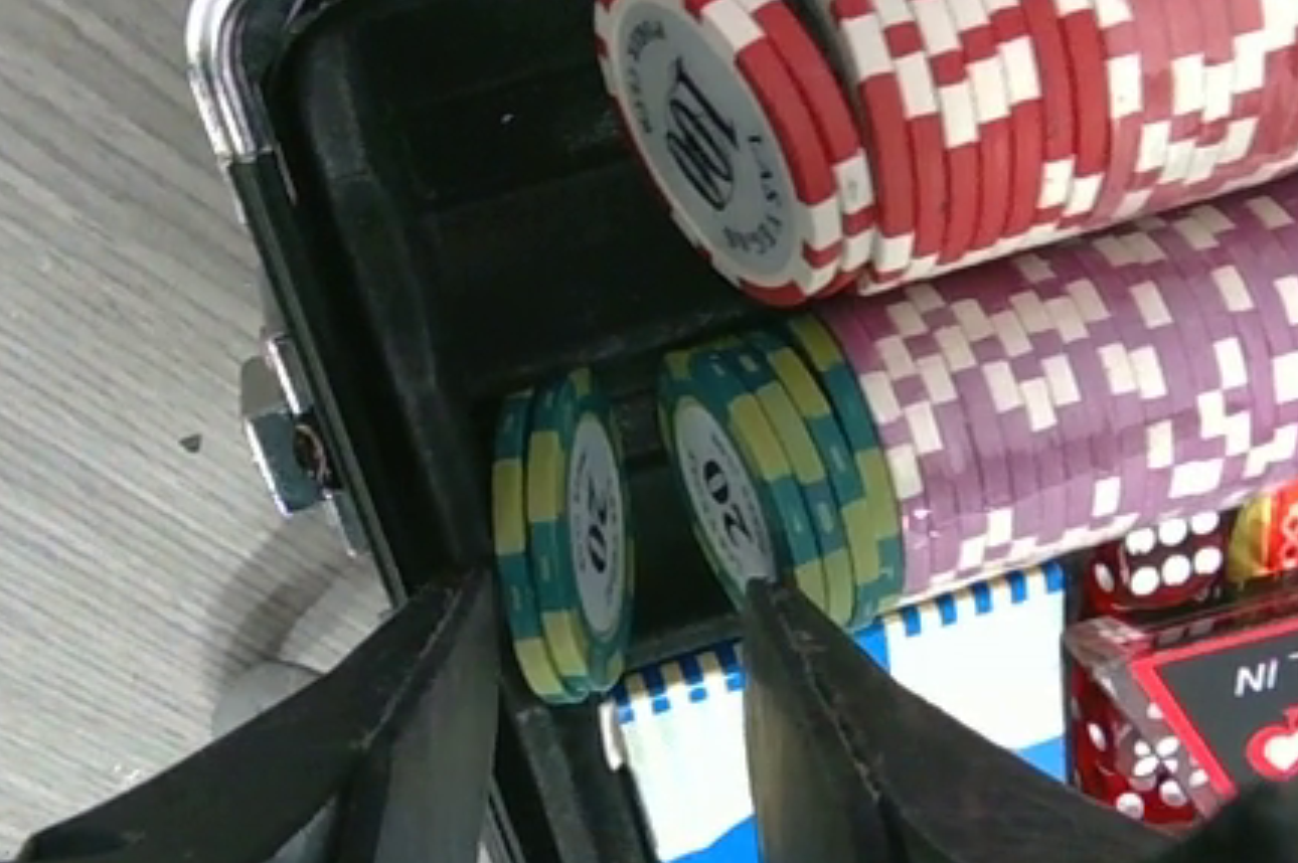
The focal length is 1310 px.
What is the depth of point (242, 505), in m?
0.18
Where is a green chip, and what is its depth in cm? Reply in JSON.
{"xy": [569, 475], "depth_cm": 14.5}
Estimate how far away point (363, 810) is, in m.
0.08
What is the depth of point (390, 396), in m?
0.13
